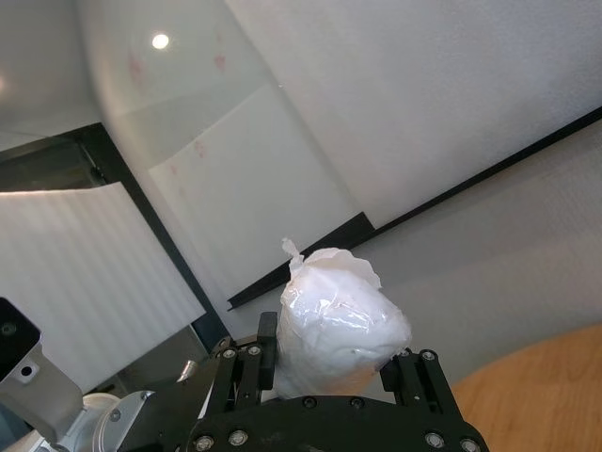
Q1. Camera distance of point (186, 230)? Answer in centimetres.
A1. 184.1 cm.

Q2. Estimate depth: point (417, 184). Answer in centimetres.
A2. Maybe 60.1 cm.

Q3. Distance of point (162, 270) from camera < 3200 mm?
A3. yes

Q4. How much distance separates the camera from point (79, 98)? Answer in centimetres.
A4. 201.5 cm, roughly.

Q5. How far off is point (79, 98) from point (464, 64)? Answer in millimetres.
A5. About 2167 mm apart.

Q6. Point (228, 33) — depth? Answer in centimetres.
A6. It's 80.0 cm away.

